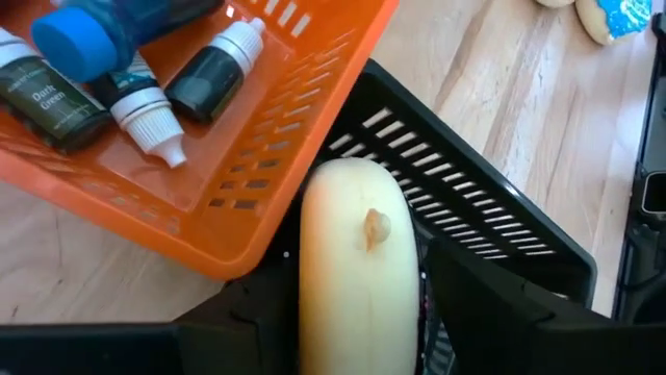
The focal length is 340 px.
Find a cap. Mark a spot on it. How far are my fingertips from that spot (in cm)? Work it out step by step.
Where the fingertips would meet: at (367, 250), depth ≈ 11.0 cm
Cap: at (70, 36), depth ≈ 8.4 cm
Forward = object depth − fingertip depth = 8.4 − 11.0 = -2.6 cm
Right of the fingertips ≈ -7.7 cm
Down from the fingertips ≈ -5.8 cm
Total distance = √(forward² + right² + down²) = √((-2.6)² + (-7.7)² + (-5.8)²) = 10.0 cm
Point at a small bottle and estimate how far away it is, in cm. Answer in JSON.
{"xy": [202, 89], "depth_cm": 11.8}
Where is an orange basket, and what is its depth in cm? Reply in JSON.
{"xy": [200, 211], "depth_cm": 12.4}
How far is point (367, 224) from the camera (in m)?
0.071
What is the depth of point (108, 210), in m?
0.068
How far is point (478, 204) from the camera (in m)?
0.133
